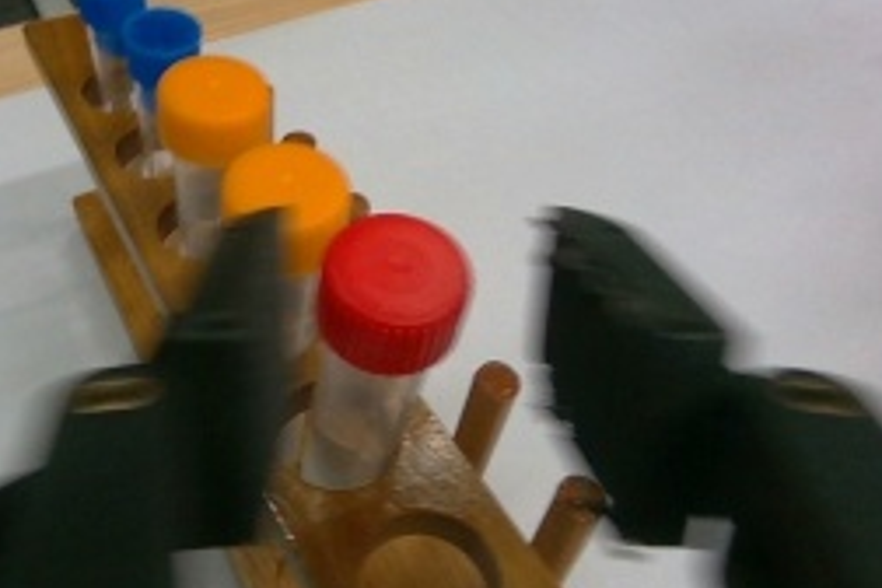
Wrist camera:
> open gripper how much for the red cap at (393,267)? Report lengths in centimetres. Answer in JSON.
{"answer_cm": 2.0}
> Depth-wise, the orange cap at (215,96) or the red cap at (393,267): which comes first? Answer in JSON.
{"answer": "red cap"}
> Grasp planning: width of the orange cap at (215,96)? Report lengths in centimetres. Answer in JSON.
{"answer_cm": 2.0}
